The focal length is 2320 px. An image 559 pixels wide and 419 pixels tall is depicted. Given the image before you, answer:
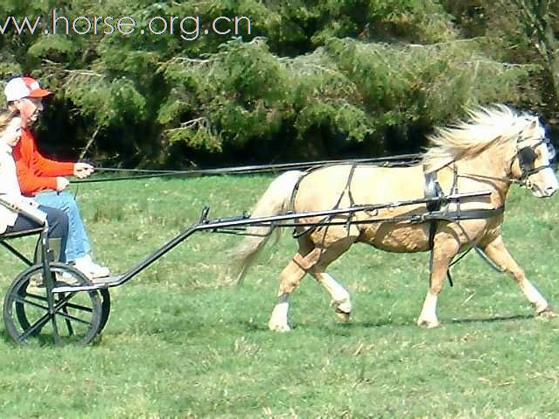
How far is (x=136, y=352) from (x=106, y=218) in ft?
54.3

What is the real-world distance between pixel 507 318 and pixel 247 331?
8.28 ft

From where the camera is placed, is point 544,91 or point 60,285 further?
point 544,91

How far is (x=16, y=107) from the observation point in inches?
684

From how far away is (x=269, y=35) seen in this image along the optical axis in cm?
4694

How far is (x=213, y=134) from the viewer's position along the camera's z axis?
48432mm

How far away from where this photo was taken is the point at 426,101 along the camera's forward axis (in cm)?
4748

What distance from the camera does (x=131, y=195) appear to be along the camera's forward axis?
40114mm

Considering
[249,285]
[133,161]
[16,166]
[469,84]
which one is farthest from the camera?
[133,161]

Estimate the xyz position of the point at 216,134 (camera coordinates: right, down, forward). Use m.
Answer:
(-1.32, -1.57, 48.46)

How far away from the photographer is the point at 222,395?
48.2 feet

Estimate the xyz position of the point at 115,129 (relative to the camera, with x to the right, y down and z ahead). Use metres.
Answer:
(-3.86, -1.88, 54.70)

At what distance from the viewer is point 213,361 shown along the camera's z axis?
54.6 ft

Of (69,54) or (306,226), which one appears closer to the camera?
(306,226)

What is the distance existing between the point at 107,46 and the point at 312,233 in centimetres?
2945

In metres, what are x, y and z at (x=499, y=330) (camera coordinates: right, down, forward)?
(1.77, 0.97, 18.63)

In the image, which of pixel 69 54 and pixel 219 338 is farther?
pixel 69 54

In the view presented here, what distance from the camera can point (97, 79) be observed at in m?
48.9

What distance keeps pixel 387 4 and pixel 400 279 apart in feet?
70.6

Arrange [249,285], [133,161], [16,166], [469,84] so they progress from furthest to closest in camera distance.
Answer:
1. [133,161]
2. [469,84]
3. [249,285]
4. [16,166]

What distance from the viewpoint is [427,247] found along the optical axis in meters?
19.8

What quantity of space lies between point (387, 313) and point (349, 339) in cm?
333

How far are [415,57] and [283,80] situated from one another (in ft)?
11.4
